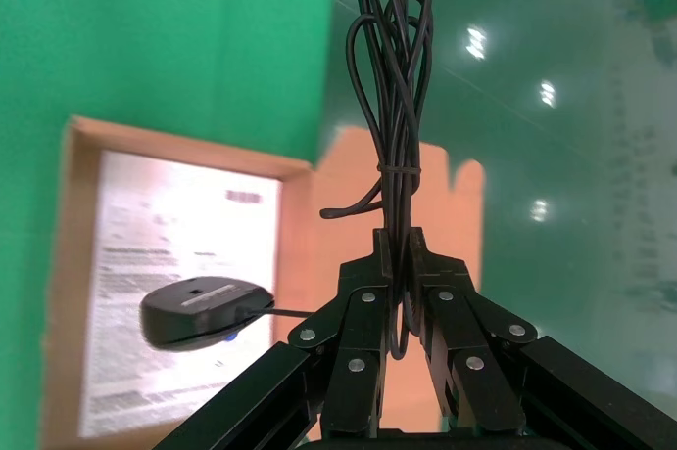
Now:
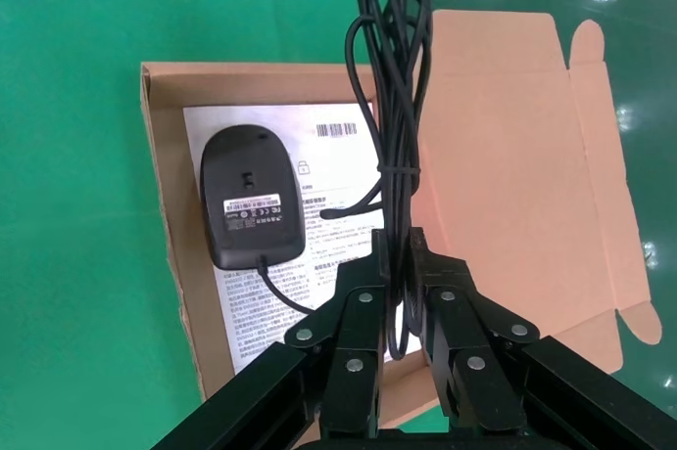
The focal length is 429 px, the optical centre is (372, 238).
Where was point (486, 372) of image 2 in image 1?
on the gripper
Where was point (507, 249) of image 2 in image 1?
hidden
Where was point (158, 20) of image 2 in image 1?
[104, 68]
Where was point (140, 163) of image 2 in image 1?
[48, 191]
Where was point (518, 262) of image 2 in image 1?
hidden
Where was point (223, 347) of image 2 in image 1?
[80, 371]
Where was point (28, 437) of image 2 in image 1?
out of view
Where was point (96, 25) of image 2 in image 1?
[42, 61]
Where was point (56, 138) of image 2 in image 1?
out of view
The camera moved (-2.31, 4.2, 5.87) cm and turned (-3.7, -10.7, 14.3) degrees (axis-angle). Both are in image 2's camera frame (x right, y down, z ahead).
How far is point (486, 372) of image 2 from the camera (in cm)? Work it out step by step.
Match in image 1: it moves with the camera, so can't triangulate
Depth ≈ 8.6 cm
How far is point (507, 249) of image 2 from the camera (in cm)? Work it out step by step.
Match in image 1: hidden, so can't triangulate
Depth ≈ 34.4 cm
